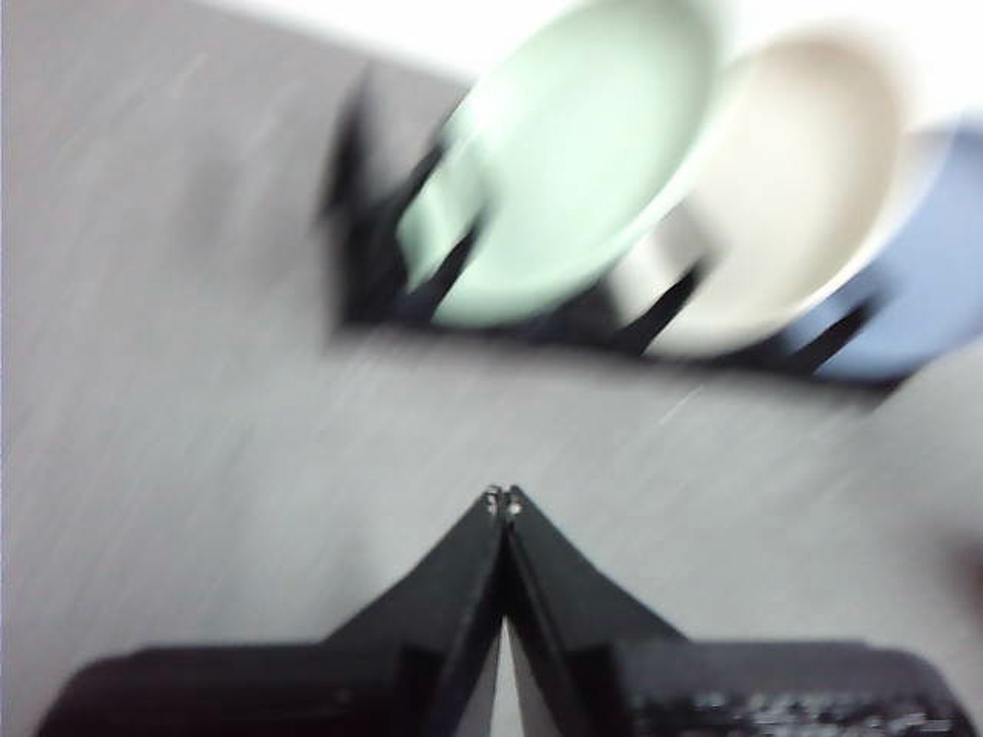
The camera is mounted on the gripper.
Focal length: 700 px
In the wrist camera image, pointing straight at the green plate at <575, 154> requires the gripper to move up.
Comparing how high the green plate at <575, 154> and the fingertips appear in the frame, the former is higher.
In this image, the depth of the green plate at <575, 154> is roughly 375 millimeters.
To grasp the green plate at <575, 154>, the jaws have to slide right.
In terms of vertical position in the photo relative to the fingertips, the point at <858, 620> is further down.
